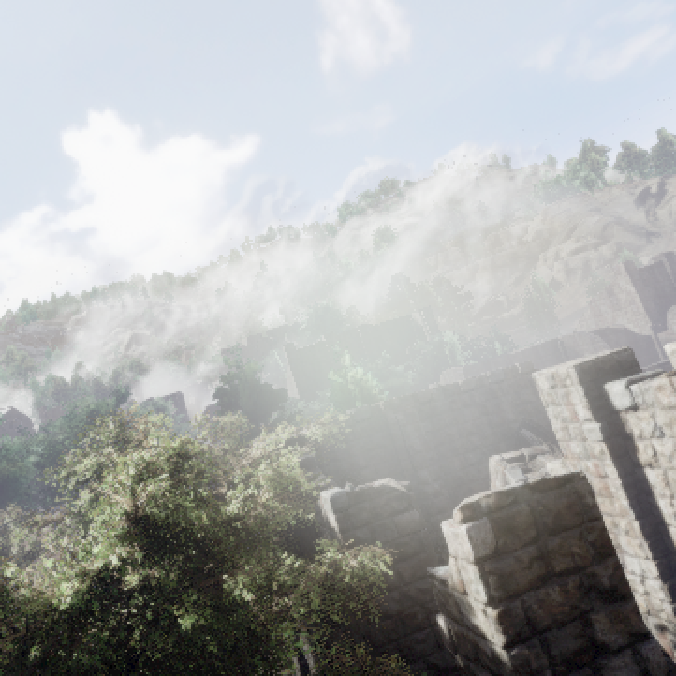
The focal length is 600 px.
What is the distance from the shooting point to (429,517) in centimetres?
2068

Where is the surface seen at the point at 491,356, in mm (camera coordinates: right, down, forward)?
(16475, 1674, 70231)

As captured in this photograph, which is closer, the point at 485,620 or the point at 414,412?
the point at 485,620

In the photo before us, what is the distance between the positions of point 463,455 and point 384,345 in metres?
52.1

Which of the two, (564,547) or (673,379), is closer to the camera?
(564,547)

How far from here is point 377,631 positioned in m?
8.80

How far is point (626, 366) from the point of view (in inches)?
464

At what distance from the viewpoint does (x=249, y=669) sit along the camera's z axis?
7289mm

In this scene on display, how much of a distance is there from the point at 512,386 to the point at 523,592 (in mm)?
17767

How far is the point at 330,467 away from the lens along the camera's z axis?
2045 cm

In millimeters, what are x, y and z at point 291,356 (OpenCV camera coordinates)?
(-5957, 1951, 70951)

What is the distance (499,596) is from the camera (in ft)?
18.1

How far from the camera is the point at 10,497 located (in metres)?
41.4

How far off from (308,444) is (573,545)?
991 centimetres

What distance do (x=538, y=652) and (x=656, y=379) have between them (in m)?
6.19

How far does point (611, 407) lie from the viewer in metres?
11.4

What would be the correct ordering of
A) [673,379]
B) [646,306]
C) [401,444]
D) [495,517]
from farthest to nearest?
[646,306]
[401,444]
[673,379]
[495,517]

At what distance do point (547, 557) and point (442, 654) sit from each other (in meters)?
5.18

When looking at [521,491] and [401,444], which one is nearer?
[521,491]

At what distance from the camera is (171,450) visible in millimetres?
7641

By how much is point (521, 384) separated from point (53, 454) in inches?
1501

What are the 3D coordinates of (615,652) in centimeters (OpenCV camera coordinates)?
(224, 257, 570)

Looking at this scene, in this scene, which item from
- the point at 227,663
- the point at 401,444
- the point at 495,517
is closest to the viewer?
the point at 495,517
